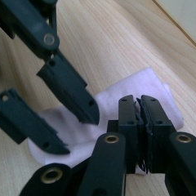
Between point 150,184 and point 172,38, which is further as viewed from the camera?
point 172,38

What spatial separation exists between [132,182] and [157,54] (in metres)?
0.115

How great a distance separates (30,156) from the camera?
123mm

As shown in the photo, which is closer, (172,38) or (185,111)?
(185,111)

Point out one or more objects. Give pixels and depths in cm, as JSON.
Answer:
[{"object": "cloth", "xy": [133, 87], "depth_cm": 10.1}]

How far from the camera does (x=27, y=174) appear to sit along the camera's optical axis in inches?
4.64

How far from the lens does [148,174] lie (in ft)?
0.360

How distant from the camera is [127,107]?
0.253ft

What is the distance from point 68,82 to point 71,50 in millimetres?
90

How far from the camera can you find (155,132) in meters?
0.061

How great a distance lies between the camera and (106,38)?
179 mm

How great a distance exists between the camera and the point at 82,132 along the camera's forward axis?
0.120 metres

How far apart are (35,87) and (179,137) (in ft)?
0.410

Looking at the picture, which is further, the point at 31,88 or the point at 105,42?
the point at 105,42

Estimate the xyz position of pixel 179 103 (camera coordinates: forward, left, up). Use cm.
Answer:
(13.5, -6.5, -0.4)

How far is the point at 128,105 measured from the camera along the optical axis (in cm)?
7.9

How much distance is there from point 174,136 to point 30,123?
62 millimetres

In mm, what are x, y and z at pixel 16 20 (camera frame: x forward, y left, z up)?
(85, 36, 35)
